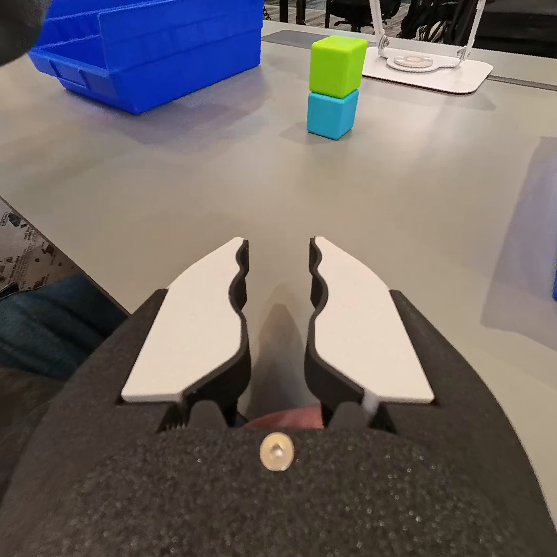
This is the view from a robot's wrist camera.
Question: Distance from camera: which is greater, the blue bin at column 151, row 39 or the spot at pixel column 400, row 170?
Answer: The blue bin at column 151, row 39.

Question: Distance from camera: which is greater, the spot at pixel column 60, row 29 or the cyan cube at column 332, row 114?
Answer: The spot at pixel column 60, row 29.

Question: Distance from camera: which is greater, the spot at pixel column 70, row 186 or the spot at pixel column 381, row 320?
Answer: The spot at pixel column 70, row 186.

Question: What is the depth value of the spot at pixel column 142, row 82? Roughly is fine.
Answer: Approximately 0.33m.

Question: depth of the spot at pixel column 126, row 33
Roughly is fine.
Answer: Approximately 0.29m.

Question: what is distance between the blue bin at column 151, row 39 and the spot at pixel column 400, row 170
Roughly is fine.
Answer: Approximately 0.33m.

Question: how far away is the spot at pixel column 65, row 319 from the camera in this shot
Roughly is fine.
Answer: Approximately 0.32m.

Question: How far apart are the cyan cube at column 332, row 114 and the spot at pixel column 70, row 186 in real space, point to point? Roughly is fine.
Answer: Approximately 0.27m.

